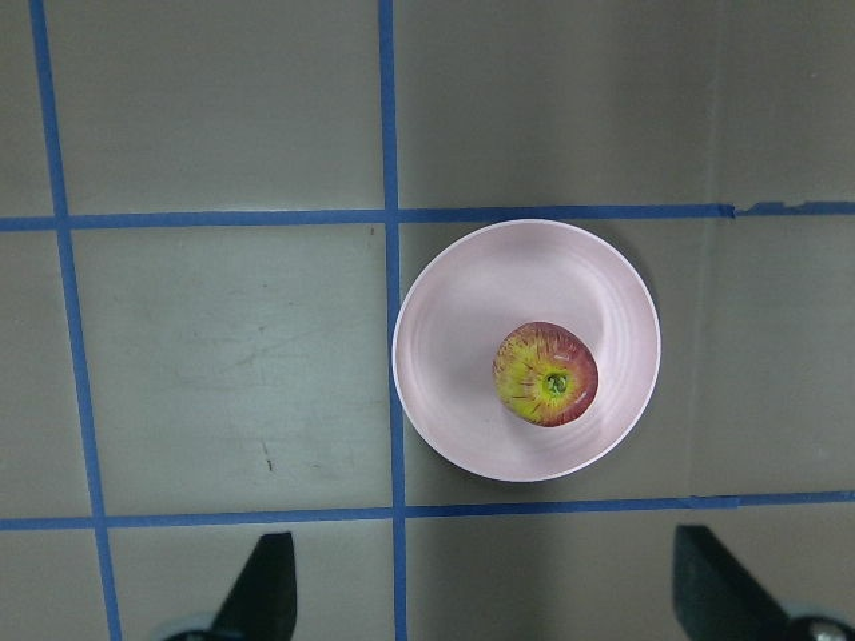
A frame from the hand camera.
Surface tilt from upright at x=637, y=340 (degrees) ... 59
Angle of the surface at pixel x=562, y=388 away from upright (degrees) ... 83
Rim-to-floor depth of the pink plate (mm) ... 18
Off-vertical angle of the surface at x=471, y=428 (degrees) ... 73
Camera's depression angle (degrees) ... 79
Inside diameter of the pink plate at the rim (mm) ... 192
